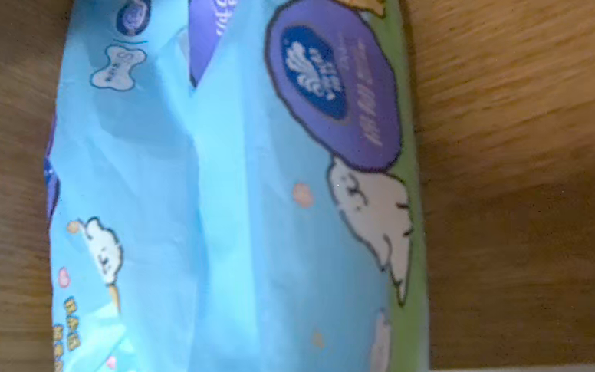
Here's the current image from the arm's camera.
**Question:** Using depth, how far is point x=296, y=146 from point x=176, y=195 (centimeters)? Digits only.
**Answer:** 3.3

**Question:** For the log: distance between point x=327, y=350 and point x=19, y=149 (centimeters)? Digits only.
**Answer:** 10.3

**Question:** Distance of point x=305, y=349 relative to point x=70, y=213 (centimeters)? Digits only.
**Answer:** 7.3

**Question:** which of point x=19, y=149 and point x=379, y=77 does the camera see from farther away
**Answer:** point x=19, y=149

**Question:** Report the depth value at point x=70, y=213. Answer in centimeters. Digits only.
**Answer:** 12.7

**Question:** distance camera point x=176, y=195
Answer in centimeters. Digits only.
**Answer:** 11.1

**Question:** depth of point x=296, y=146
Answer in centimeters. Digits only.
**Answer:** 9.1

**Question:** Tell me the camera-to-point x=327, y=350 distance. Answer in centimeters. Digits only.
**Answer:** 8.7

